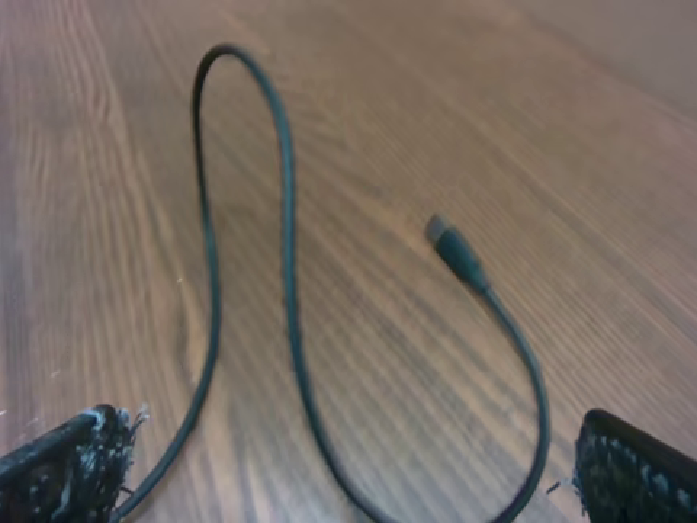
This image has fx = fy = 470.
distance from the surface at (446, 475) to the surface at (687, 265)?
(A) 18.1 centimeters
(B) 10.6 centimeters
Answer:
A
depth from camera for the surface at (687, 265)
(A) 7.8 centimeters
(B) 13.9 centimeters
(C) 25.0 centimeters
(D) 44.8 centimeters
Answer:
C
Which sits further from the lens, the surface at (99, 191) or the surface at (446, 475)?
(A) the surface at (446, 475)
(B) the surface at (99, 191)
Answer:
B
